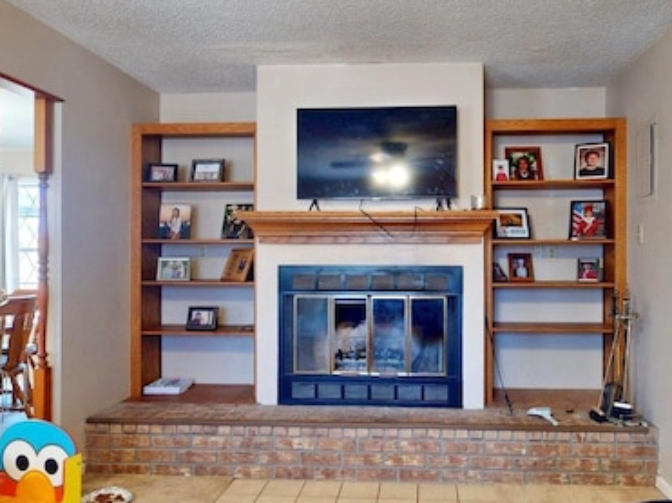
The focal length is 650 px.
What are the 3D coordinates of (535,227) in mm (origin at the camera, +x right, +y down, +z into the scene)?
(1429, -175, 4654)

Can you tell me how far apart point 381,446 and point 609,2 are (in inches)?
101

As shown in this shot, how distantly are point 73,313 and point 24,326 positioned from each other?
807mm

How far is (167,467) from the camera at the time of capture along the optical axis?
149 inches

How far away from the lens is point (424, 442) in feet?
12.0

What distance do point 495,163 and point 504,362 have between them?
4.62ft

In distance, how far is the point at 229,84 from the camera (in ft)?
15.1

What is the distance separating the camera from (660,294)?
356 cm

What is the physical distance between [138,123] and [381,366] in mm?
2371

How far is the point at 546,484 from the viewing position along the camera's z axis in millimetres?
3597

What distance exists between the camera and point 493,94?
15.4 feet

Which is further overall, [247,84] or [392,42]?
[247,84]

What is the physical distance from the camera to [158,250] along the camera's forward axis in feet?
15.8

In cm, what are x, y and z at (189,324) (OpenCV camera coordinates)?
(-105, 53, 466)

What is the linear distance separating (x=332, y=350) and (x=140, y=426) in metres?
1.24

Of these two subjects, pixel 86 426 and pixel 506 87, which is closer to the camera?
pixel 86 426

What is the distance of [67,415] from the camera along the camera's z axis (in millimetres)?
3653

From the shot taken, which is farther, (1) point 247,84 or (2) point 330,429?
(1) point 247,84

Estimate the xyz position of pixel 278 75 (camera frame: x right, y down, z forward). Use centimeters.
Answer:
(-37, -113, 415)

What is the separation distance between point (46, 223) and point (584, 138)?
359 centimetres

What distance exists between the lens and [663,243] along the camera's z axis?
350 centimetres
